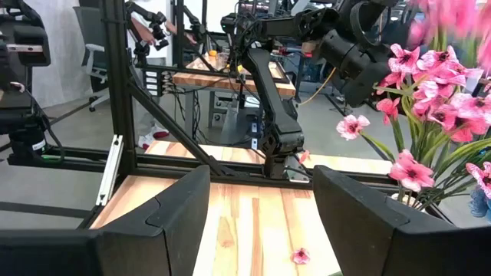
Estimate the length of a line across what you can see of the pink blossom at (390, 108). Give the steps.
Physical size ≈ 2.6 cm
Opposite edges: (386, 98), (395, 118)
Size in pixels = √((395 - 386)² + (118 - 98)²) = 22 px
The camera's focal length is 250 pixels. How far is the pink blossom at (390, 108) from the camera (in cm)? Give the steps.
Distance = focal length × physical size / size in pixels = 250 × 2.6 / 22 = 29.5 cm
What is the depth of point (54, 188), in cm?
173.5
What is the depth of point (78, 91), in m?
3.056
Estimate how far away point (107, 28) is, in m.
0.469
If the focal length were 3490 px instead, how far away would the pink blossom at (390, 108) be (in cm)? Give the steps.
Distance = focal length × physical size / size in pixels = 3490 × 2.6 / 22 = 412.5 cm
